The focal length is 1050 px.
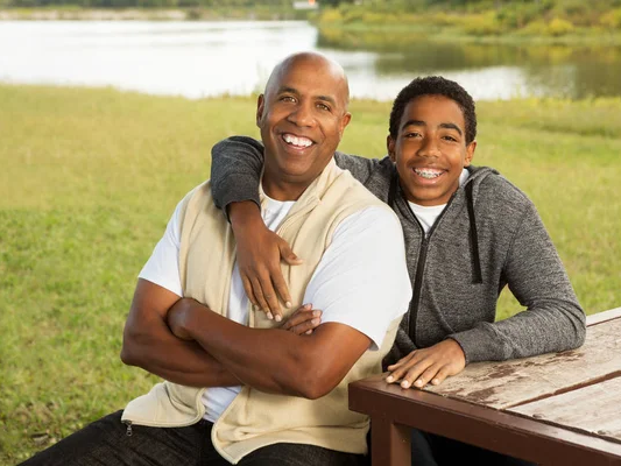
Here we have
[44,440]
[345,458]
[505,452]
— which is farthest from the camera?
[44,440]

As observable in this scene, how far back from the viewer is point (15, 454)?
447 cm

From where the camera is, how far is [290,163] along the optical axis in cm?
280

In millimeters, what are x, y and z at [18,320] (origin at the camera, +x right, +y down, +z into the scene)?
(-1756, 528, 6302)

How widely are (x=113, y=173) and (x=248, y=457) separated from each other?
940cm

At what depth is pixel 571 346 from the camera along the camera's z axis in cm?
276

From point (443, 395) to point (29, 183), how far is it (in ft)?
30.3

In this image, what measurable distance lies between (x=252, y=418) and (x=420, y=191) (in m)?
0.83

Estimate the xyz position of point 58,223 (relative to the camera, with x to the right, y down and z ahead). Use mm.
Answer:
(-2156, -85, 8990)

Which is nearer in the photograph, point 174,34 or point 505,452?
point 505,452

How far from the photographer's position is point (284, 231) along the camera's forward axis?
9.04 ft

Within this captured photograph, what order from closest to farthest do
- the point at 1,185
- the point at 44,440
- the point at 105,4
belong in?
the point at 44,440
the point at 1,185
the point at 105,4

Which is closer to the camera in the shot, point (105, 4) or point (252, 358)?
point (252, 358)

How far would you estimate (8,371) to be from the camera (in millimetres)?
5417

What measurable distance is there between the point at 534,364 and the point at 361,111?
1678cm

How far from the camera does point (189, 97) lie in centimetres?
2123

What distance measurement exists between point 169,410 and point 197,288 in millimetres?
352

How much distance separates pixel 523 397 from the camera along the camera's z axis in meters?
2.38

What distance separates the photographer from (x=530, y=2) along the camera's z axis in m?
35.2

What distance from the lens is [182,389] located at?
282cm

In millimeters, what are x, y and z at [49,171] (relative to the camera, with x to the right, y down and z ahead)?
(-2945, -690, 11841)

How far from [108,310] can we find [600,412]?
4.63 metres

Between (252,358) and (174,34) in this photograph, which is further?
(174,34)
